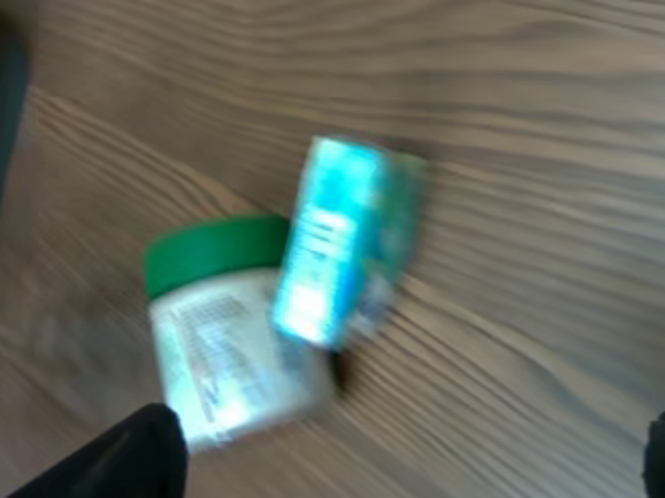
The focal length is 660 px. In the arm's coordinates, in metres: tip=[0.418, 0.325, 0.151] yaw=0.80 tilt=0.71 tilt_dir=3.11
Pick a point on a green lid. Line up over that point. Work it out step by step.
Green lid: pixel (235, 243)
Going straight down, the gripper lands at: (643, 328)
Offset right in the image ≈ -0.147 m
Offset up in the image ≈ 0.028 m
Image right, in the arm's axes = (cos(yaw), sin(yaw)) = (cos(0.80), sin(0.80)) = (0.697, 0.717)
Image up, in the arm's axes = (-sin(yaw), cos(yaw)) = (-0.717, 0.697)
Move = offset right × image right + offset up × image up = -0.147 × (0.697, 0.717) + 0.028 × (-0.717, 0.697) = (-0.123, -0.086) m
Target = tip + move = (0.418, 0.325) + (-0.123, -0.086) = (0.295, 0.239) m
Length of the move = √((-0.123)² + (-0.086)²) = 0.150 m
Already lined up (within 0.02 m)? 0.150 ≥ 0.02, so no
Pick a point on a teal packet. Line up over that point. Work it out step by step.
Teal packet: pixel (360, 181)
Going straight down, the gripper lands at: (643, 328)
Offset right in the image ≈ -0.089 m
Offset up in the image ≈ 0.052 m
Image right, in the arm's axes = (cos(yaw), sin(yaw)) = (cos(0.80), sin(0.80)) = (0.697, 0.717)
Image up, in the arm's axes = (-sin(yaw), cos(yaw)) = (-0.717, 0.697)
Move = offset right × image right + offset up × image up = -0.089 × (0.697, 0.717) + 0.052 × (-0.717, 0.697) = (-0.099, -0.028) m
Target = tip + move = (0.418, 0.325) + (-0.099, -0.028) = (0.319, 0.297) m
Length of the move = √((-0.099)² + (-0.028)²) = 0.103 m
Already lined up (within 0.02 m)? 0.103 ≥ 0.02, so no
